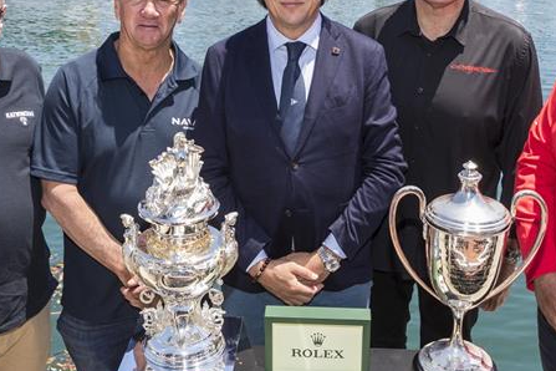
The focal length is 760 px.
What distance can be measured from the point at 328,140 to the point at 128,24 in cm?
75

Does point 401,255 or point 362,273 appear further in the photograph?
point 362,273

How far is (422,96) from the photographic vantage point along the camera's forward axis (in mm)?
2653

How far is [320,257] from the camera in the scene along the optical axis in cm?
239

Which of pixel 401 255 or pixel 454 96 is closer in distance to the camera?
pixel 401 255

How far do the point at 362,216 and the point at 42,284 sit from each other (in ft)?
3.80

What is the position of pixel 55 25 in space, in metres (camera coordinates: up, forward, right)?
(3.87, 18.48, -5.37)

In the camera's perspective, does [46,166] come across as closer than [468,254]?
No

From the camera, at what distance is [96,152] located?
246 cm

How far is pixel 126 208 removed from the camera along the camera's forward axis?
2.49 m

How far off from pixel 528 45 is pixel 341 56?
712 millimetres

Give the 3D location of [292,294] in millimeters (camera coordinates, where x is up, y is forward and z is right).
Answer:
(-336, 2378, 48)

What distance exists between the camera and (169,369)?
6.29ft

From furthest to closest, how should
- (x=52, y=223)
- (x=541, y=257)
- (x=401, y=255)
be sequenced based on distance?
(x=52, y=223), (x=541, y=257), (x=401, y=255)

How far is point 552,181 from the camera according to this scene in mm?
2320

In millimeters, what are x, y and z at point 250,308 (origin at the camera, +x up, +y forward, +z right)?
(-411, 2595, -90)

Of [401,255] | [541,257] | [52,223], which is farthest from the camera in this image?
[52,223]

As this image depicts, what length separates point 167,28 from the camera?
250 centimetres

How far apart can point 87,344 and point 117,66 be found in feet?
3.07

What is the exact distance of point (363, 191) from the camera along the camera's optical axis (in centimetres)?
240

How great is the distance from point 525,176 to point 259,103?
0.86 metres

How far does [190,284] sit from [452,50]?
1.30 metres

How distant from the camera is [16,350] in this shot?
273 centimetres
